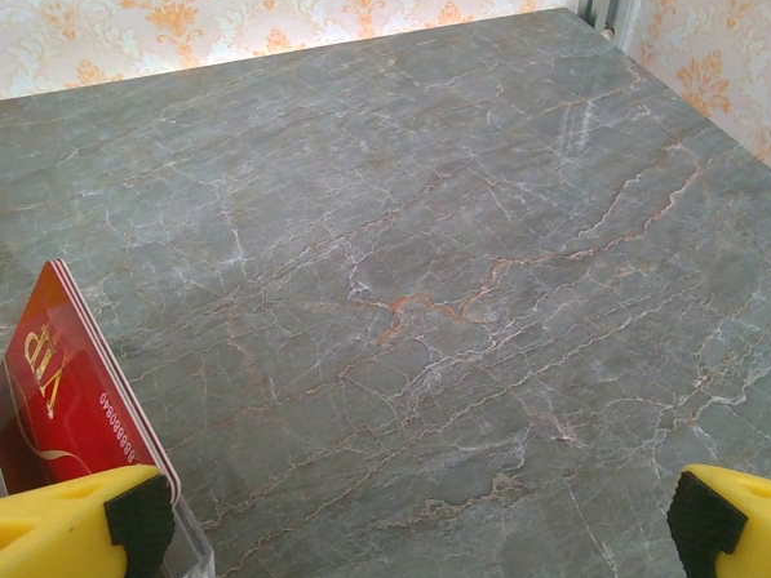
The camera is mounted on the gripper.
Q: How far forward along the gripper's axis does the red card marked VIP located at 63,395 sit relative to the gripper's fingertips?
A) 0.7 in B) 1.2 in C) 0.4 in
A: B
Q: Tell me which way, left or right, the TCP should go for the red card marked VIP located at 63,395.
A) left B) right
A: A
